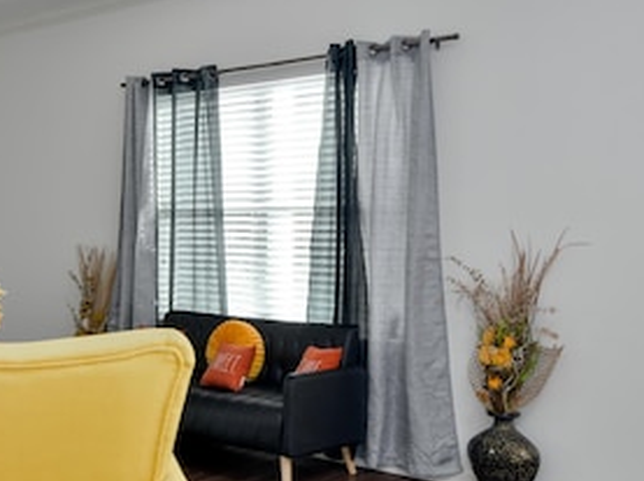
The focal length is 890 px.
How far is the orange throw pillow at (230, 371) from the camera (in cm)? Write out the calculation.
Edge pixels: (202, 374), (249, 374)
Actual size ≈ 24.3 cm
Size in the image = 249 − 202 = 47 px
Distance = focal length × actual size / size in the image = 890 × 24.3 / 47 = 460.1 cm
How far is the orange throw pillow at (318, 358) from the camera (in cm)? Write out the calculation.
Edge pixels: (299, 361), (341, 361)
Actual size ≈ 20.8 cm
Size in the image = 341 − 299 = 42 px
Distance = focal length × actual size / size in the image = 890 × 20.8 / 42 = 440.8 cm
